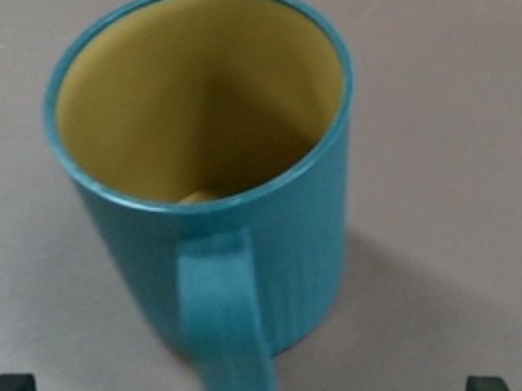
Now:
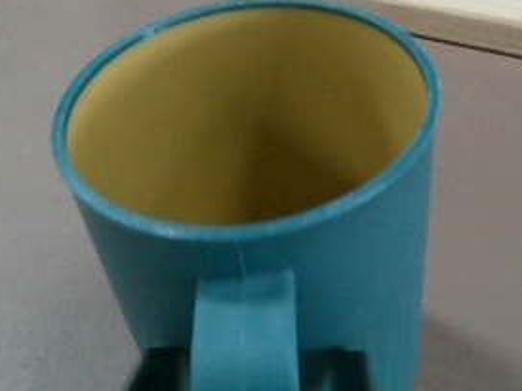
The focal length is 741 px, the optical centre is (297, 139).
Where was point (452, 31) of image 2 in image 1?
out of view
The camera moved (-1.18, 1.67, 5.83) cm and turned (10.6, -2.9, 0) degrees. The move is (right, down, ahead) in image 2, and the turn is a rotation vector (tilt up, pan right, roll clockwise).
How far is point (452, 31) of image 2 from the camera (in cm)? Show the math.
Match in image 1: out of view, so can't triangulate
Estimated depth ≈ 34.2 cm
